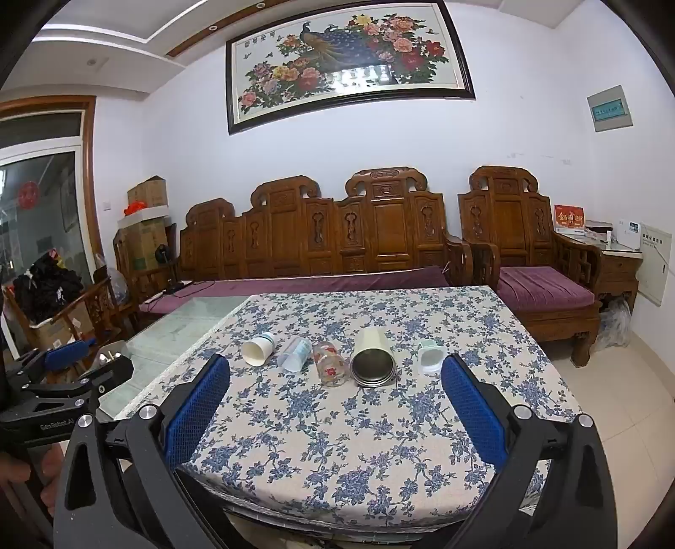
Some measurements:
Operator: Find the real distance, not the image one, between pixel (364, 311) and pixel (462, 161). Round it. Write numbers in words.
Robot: one hundred twenty-five centimetres
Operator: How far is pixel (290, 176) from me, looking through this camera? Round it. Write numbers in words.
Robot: one hundred sixty-eight centimetres
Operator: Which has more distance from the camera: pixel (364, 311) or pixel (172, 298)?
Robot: pixel (172, 298)
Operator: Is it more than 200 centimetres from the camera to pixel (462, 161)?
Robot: no
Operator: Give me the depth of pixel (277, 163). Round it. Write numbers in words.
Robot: one hundred sixty-seven centimetres
